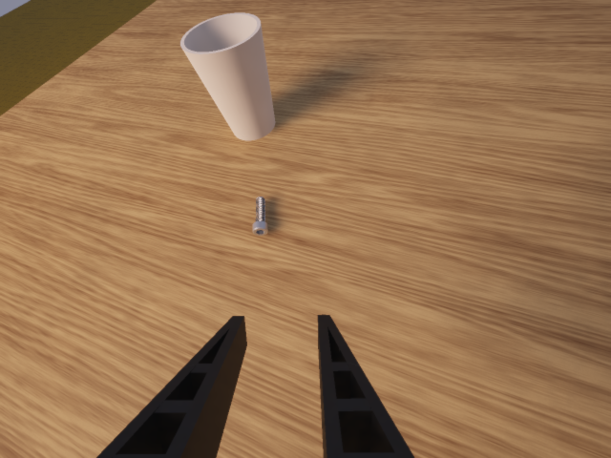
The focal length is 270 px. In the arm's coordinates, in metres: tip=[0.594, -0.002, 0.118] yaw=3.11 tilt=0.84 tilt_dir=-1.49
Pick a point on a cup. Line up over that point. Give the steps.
Cup: at (234, 71)
Where the gripper would land if lowered vertically: (313, 359)
Offset right in the image ≈ -0.050 m
Offset up in the image ≈ 0.202 m
Image right, in the arm's axes = (cos(yaw), sin(yaw)) = (cos(3.11), sin(3.11)) = (-1.000, 0.032)
Image up, in the arm's axes = (-sin(yaw), cos(yaw)) = (-0.032, -1.000)
Move = offset right × image right + offset up × image up = -0.050 × (-1.000, 0.032) + 0.202 × (-0.032, -1.000) = (0.044, -0.204) m
Target = tip + move = (0.594, -0.002) + (0.044, -0.204) = (0.638, -0.206) m
Length of the move = √(0.044² + (-0.204)²) = 0.209 m
Lined up before the move (within 0.02 m)? 0.209 ≥ 0.02, so no
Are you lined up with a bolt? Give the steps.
Bolt: at (261, 218)
Where the gripper would land if lowered vertically: (313, 359)
Offset right in the image ≈ -0.039 m
Offset up in the image ≈ 0.102 m
Image right, in the arm's axes = (cos(yaw), sin(yaw)) = (cos(3.11), sin(3.11)) = (-1.000, 0.032)
Image up, in the arm's axes = (-sin(yaw), cos(yaw)) = (-0.032, -1.000)
Move = offset right × image right + offset up × image up = -0.039 × (-1.000, 0.032) + 0.102 × (-0.032, -1.000) = (0.036, -0.103) m
Target = tip + move = (0.594, -0.002) + (0.036, -0.103) = (0.630, -0.105) m
Length of the move = √(0.036² + (-0.103)²) = 0.109 m
Lined up (within 0.02 m)? 0.109 ≥ 0.02, so no
